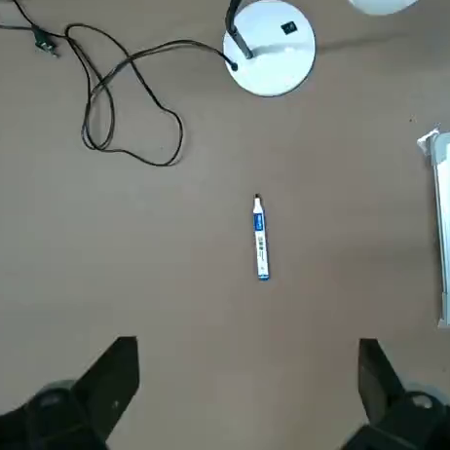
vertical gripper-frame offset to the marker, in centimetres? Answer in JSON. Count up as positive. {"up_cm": 1.0}
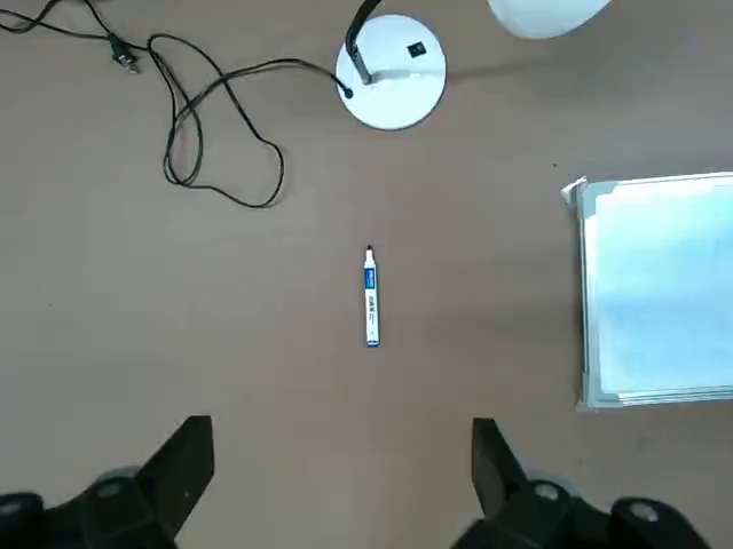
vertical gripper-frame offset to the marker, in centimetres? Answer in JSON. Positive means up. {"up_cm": 1.2}
